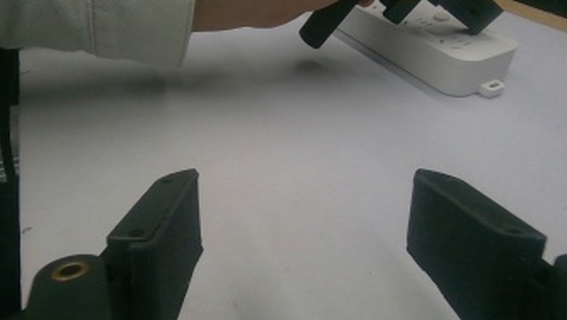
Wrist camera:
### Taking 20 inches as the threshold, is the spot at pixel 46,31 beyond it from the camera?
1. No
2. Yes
1

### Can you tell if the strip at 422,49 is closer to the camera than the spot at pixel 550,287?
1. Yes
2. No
2

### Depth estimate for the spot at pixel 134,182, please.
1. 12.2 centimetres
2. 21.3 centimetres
2

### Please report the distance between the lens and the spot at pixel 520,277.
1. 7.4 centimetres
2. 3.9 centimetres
1

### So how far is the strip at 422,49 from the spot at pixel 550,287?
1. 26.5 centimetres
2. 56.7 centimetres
1

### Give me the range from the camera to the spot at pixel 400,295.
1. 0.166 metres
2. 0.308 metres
1

